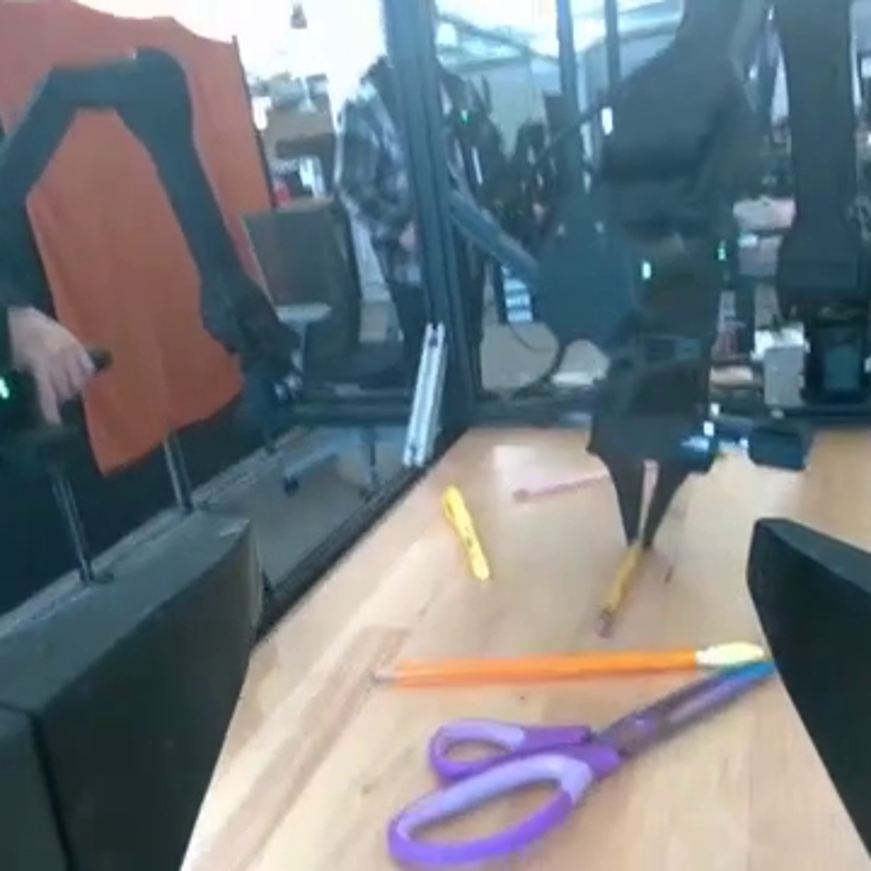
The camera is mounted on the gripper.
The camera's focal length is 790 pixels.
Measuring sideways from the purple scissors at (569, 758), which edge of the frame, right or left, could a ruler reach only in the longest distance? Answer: Left.
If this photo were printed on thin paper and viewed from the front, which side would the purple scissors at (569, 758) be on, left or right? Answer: Right.
